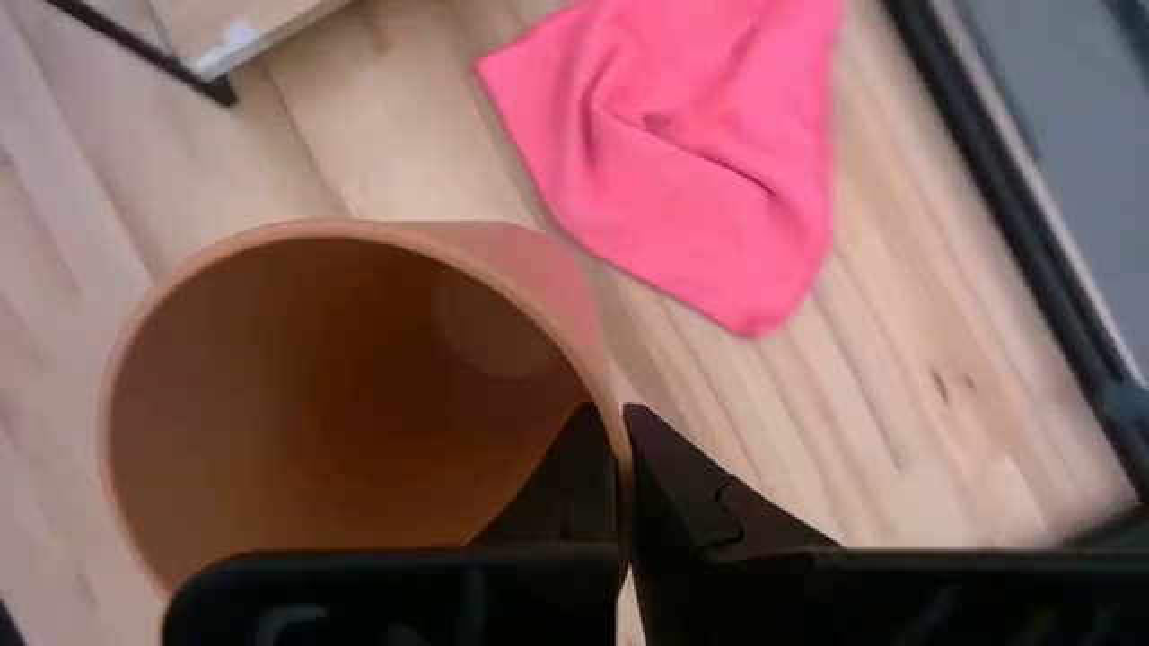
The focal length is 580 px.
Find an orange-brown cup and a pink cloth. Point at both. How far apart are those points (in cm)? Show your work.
Orange-brown cup: pixel (356, 365), depth ≈ 15.5 cm
Pink cloth: pixel (659, 96), depth ≈ 37.5 cm
Offset across the image ≈ 19.7 cm
Depth offset = 37.5 - 15.5 = 22.0 cm
Total distance = sqrt(offset across the image^2 + depth offset^2) = sqrt(19.7^2 + 22.0^2) = 29.5 cm
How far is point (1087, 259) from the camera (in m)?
0.39
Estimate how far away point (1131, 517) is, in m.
0.39
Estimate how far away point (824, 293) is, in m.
0.40
